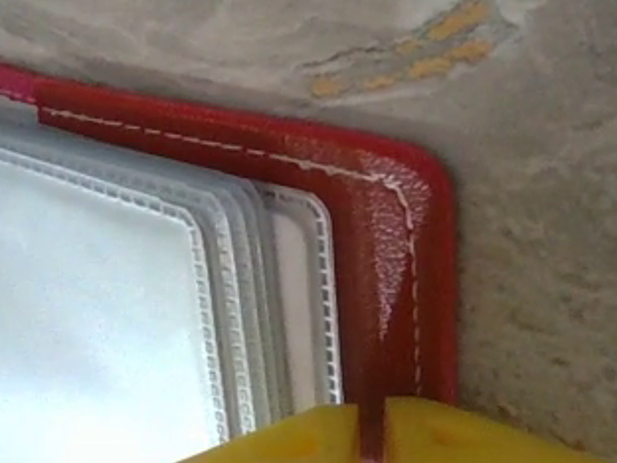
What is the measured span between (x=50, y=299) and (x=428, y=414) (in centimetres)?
5.3

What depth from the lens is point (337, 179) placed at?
0.082 m

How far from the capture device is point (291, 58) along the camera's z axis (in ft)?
0.268

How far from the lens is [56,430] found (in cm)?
12.5

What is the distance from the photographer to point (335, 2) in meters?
0.075

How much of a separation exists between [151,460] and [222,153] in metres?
0.049

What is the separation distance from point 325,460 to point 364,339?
0.016 metres

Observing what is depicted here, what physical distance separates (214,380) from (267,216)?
22 mm

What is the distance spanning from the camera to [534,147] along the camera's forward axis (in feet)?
0.232

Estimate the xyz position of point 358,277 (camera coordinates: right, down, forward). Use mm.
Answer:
(6, 5, 86)

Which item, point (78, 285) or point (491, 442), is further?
point (78, 285)

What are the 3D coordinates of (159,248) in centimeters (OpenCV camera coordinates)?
(-1.7, 0.2, 9.0)

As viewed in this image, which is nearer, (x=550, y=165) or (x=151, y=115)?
(x=550, y=165)

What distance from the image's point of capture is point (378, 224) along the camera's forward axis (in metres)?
0.082

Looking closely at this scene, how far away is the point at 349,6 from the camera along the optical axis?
7.5 centimetres

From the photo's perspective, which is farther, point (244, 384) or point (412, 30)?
point (244, 384)

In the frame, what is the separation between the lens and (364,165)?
0.080 meters

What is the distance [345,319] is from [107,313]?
32 millimetres

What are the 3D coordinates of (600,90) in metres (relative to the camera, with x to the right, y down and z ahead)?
(0.025, -0.012, 0.064)

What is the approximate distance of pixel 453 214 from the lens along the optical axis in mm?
79

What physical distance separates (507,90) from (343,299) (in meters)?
0.032
